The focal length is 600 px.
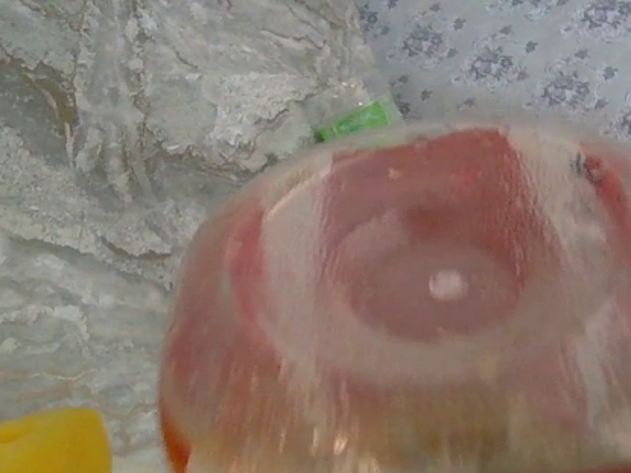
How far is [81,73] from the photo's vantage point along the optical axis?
30.8 cm

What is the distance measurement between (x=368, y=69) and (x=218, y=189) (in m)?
0.30

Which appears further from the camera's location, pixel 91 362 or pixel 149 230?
pixel 149 230

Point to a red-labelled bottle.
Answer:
(455, 295)

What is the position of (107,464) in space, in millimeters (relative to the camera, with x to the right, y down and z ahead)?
(-33, 37, 101)

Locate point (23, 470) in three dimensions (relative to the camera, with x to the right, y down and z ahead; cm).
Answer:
(-3.6, 2.9, 8.0)

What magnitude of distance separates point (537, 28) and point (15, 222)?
542mm

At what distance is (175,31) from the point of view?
0.38m

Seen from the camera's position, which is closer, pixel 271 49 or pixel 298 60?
pixel 271 49

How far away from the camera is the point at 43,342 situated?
9.93 inches

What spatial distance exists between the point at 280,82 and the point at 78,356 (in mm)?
265

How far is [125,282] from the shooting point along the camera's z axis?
292 mm

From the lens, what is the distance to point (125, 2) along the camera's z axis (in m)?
0.35

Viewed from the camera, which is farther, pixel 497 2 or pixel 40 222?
pixel 497 2

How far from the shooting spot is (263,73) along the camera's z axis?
1.445 feet

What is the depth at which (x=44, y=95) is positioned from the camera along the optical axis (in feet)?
0.94

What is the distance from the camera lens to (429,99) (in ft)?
2.23

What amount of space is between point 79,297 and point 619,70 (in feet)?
1.78
